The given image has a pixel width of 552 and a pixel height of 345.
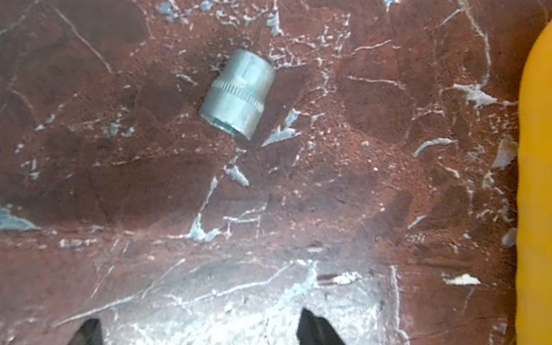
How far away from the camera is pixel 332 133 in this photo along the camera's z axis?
0.518ft

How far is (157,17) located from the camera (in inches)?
5.06

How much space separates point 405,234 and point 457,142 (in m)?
0.038

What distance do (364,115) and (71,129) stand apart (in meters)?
0.103

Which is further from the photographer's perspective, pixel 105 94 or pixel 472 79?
pixel 472 79

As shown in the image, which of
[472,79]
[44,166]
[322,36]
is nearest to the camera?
[44,166]

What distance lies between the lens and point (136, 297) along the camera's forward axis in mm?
143

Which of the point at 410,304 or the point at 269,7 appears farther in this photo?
the point at 410,304

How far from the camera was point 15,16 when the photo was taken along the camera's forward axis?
114 millimetres

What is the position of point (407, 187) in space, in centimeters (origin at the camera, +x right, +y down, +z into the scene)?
(4.7, 0.3, 17.2)

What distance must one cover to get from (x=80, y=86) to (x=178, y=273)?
0.067 metres

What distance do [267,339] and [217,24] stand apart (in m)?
0.105

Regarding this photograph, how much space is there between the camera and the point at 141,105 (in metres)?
0.132

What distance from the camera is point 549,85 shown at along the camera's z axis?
161 millimetres

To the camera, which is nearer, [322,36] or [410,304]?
[322,36]

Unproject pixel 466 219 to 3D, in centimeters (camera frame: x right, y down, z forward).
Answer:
(7.1, 1.5, 18.4)

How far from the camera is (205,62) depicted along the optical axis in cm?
13.7

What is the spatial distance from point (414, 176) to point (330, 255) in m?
0.042

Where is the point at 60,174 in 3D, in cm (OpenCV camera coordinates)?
(-6.9, 0.1, 12.7)

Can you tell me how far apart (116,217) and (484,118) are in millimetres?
142

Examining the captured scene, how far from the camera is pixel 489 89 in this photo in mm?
177

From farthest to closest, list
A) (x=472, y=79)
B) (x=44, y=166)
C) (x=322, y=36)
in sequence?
(x=472, y=79) > (x=322, y=36) > (x=44, y=166)

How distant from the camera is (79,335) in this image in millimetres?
88
